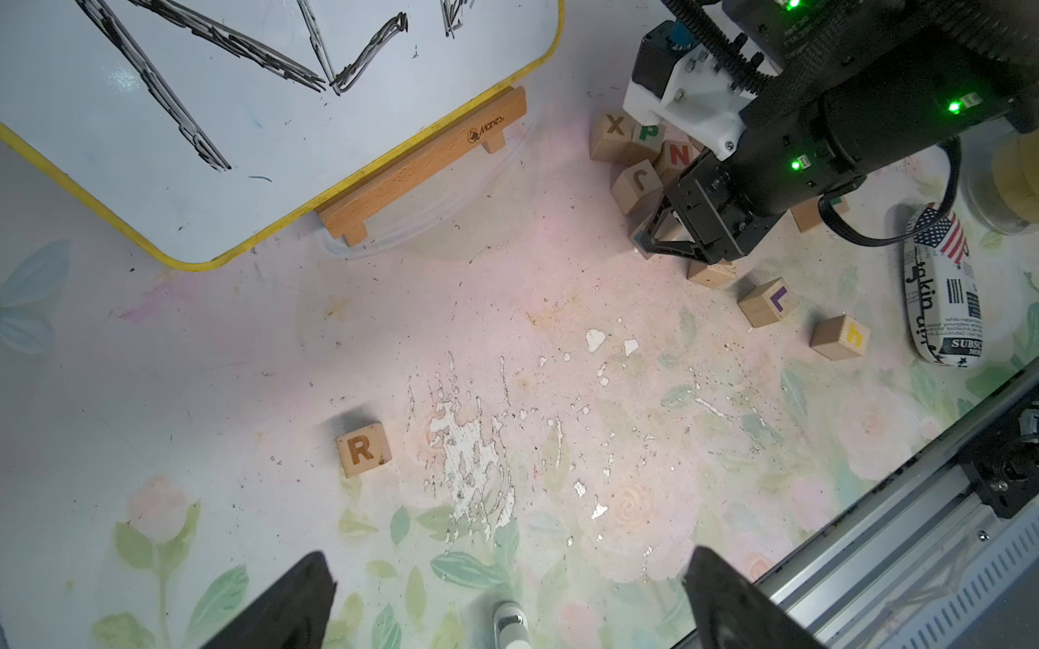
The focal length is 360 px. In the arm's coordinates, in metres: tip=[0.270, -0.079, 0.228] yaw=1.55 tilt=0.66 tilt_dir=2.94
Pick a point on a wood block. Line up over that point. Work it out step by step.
Wood block: at (362, 444)
Going straight down, the gripper lands at: (471, 459)
Gap right in the image ≈ -0.082 m
Gap up in the image ≈ 0.014 m
Image right, in the arm's axes = (cos(yaw), sin(yaw)) = (cos(1.55), sin(1.55)) = (0.021, 1.000)
Image up, in the arm's axes = (-sin(yaw), cos(yaw)) = (-1.000, 0.021)
Move = gap right × image right + gap up × image up = -0.082 × (0.021, 1.000) + 0.014 × (-1.000, 0.021) = (-0.016, -0.082) m
Target = tip + move = (0.270, -0.079) + (-0.016, -0.082) = (0.254, -0.161) m
Length of the move = √((-0.016)² + (-0.082)²) = 0.084 m
Lined up before moving (within 0.02 m)? 0.084 ≥ 0.02, so no
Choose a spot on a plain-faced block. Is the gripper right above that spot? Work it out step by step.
Plain-faced block: at (611, 125)
Going straight down, the gripper lands at: (471, 459)
Gap right in the image ≈ 0.122 m
Gap up in the image ≈ 0.282 m
Image right, in the arm's axes = (cos(yaw), sin(yaw)) = (cos(1.55), sin(1.55)) = (0.021, 1.000)
Image up, in the arm's axes = (-sin(yaw), cos(yaw)) = (-1.000, 0.021)
Move = gap right × image right + gap up × image up = 0.122 × (0.021, 1.000) + 0.282 × (-1.000, 0.021) = (-0.279, 0.128) m
Target = tip + move = (0.270, -0.079) + (-0.279, 0.128) = (-0.009, 0.049) m
Length of the move = √((-0.279)² + 0.128²) = 0.307 m
Lined up (within 0.02 m)? 0.307 ≥ 0.02, so no
